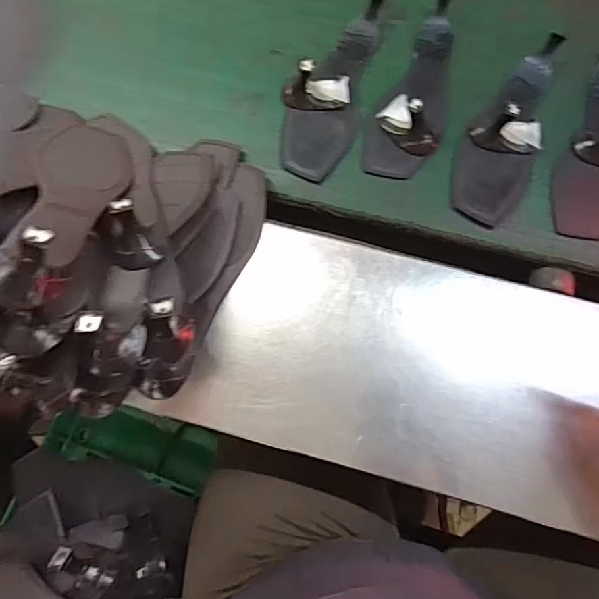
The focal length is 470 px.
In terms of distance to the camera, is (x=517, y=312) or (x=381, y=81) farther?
(x=381, y=81)

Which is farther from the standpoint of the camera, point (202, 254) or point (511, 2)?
point (511, 2)

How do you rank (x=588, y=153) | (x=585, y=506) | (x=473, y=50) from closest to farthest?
1. (x=585, y=506)
2. (x=588, y=153)
3. (x=473, y=50)

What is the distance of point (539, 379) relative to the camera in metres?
0.40

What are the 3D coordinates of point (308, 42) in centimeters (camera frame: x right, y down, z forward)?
(1.2, -30.9, 54.1)

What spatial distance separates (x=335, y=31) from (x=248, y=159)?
198mm

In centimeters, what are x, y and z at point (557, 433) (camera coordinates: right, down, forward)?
(23.0, 11.9, 40.2)

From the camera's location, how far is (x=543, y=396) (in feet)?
1.31

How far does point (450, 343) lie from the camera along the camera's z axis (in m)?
0.42

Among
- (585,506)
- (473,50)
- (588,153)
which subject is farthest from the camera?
(473,50)

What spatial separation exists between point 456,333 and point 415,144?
0.690ft

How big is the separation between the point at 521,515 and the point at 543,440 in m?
0.07

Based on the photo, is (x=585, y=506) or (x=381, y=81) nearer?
(x=585, y=506)

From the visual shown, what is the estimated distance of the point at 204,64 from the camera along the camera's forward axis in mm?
556

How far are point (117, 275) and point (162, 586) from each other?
39.4cm

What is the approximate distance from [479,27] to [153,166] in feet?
1.36

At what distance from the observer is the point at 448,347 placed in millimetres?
420

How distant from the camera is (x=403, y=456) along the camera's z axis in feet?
1.33

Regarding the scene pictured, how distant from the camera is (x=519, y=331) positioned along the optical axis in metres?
0.41

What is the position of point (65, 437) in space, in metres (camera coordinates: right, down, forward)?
(-0.300, 0.176, 0.675)

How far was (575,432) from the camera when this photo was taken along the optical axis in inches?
15.75

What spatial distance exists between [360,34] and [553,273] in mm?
352

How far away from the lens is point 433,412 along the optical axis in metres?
0.41
